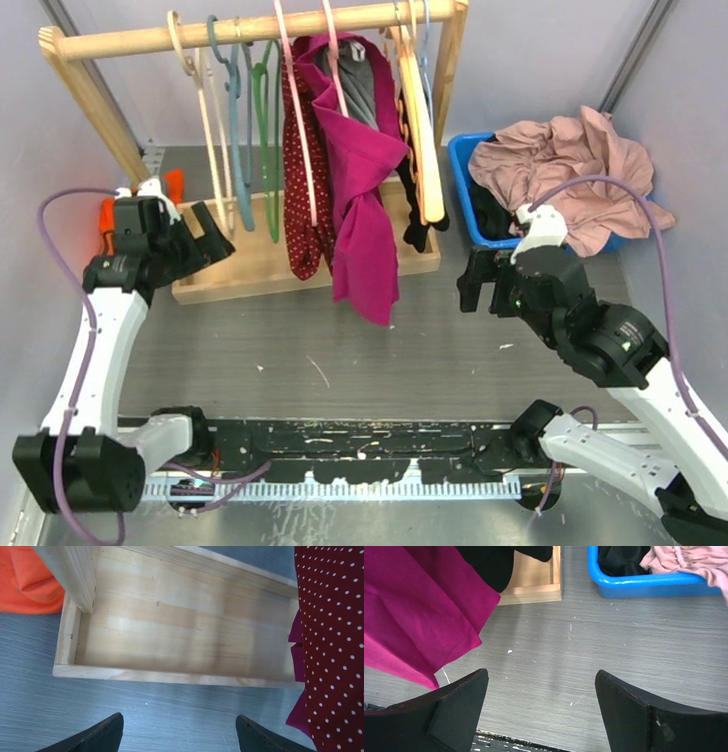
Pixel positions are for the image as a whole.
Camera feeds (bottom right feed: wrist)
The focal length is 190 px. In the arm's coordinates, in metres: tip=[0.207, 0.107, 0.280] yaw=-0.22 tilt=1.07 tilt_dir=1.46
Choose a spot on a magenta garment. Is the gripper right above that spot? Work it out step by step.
Magenta garment: at (420, 610)
Spot straight below the gripper: (564, 681)
Offset right in the image ≈ -0.143 m
Offset up in the image ≈ 0.074 m
Image right, in the arm's axes = (cos(yaw), sin(yaw)) = (cos(-0.22), sin(-0.22)) = (0.976, -0.218)
Image up, in the arm's axes = (-sin(yaw), cos(yaw)) = (0.218, 0.976)
Move = offset right × image right + offset up × image up = -0.143 × (0.976, -0.218) + 0.074 × (0.218, 0.976) = (-0.123, 0.103) m
Target = tip + move = (0.207, 0.107) + (-0.123, 0.103) = (0.084, 0.210) m
Distance to move = √((-0.123)² + 0.103²) = 0.160 m
Lined up (within 0.02 m)? 0.160 ≥ 0.02, so no
